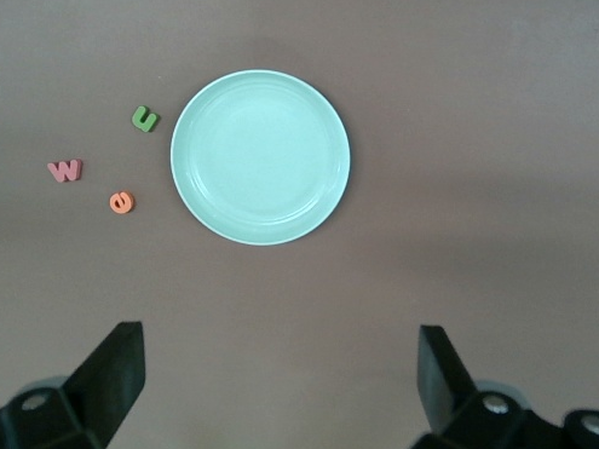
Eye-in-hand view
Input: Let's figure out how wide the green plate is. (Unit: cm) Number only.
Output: 19.9
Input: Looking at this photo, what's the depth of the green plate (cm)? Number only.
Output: 54.0
